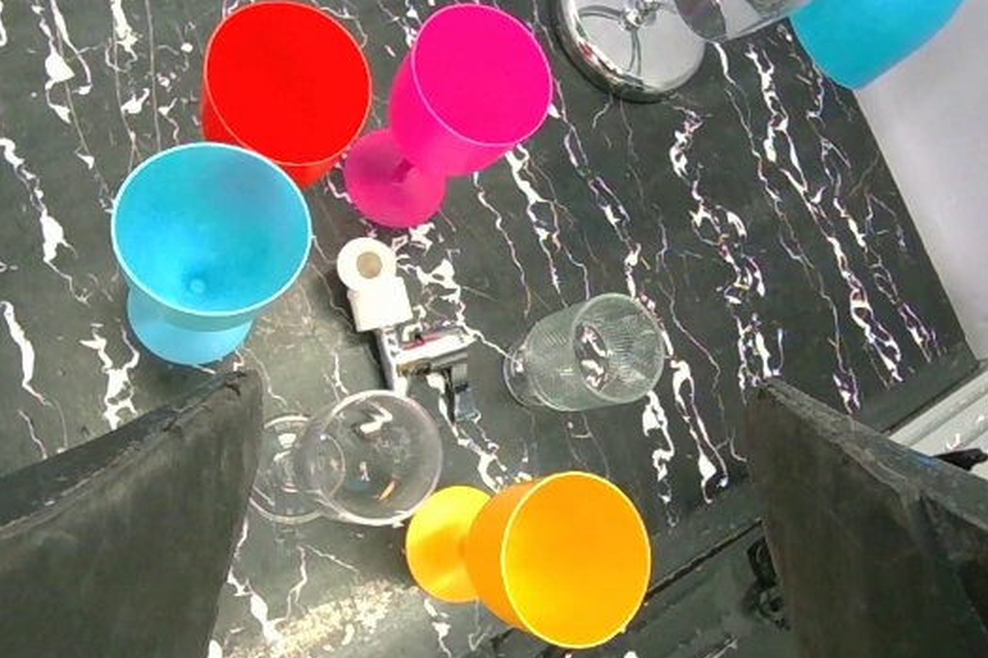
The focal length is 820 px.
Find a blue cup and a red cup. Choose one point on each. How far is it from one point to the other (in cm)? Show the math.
Blue cup: pixel (208, 215), depth ~ 41.9 cm
Red cup: pixel (285, 93), depth ~ 44.8 cm
Difference in the image plane ~ 7.7 cm
Depth difference = 44.8 - 41.9 = 2.9 cm
Total distance = sqrt(difference in the image plane**2 + depth difference**2) = sqrt(7.7**2 + 2.9**2) = 8.2 cm
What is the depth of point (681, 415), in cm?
64.3
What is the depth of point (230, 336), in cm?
49.5
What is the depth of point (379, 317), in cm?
52.5
